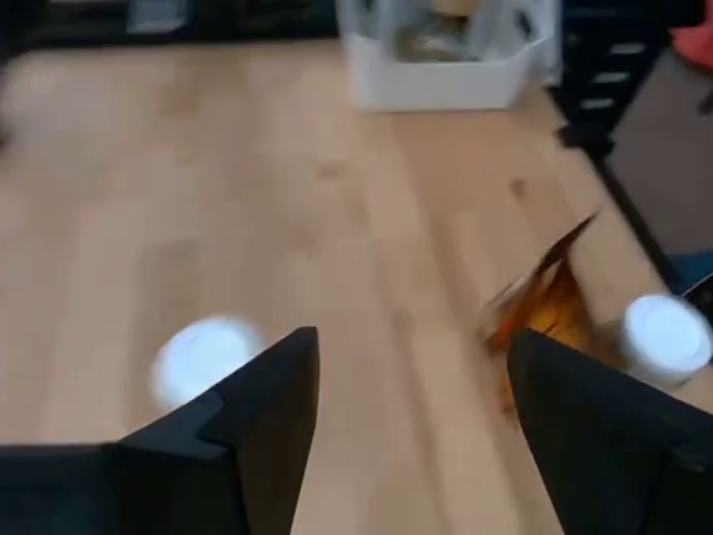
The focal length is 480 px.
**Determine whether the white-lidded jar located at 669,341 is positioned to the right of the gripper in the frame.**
Yep

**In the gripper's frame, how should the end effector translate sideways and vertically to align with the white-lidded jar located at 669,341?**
Right by 14.2 centimetres / down by 6.0 centimetres

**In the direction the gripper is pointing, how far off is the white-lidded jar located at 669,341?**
11.9 centimetres

